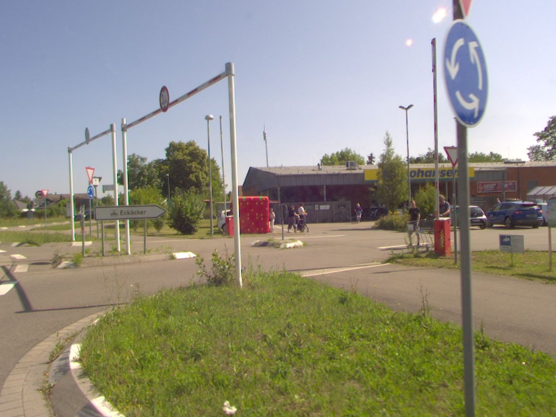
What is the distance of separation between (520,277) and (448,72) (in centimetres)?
796

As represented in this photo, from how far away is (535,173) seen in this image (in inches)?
1983

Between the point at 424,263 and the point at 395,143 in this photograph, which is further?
the point at 395,143

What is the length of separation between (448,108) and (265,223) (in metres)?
23.4

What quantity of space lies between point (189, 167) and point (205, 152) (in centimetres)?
409

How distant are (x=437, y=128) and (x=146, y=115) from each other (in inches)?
317

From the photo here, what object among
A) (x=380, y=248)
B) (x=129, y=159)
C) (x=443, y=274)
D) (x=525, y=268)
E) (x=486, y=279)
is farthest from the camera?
(x=129, y=159)

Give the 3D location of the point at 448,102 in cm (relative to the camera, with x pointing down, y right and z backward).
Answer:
(-51, 87, -211)

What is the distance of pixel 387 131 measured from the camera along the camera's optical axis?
31.4 metres

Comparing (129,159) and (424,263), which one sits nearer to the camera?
(424,263)

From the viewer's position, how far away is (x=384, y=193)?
102 ft

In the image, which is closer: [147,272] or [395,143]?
[147,272]

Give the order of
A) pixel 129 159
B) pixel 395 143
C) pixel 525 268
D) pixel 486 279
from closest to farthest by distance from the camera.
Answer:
pixel 486 279
pixel 525 268
pixel 395 143
pixel 129 159

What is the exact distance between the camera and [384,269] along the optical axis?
33.4 feet

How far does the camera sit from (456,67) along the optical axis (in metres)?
2.28

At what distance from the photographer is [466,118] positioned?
2.60 meters

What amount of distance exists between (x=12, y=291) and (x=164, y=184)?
59.1 meters

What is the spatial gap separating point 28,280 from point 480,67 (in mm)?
9321

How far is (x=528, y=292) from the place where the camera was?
7.28 m

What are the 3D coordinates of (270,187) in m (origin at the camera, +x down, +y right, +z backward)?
(-2.12, -0.84, -45.21)

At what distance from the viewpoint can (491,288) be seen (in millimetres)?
7686

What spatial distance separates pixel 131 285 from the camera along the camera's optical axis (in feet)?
27.5

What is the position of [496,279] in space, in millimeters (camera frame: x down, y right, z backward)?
(1413, 4550, -8664)
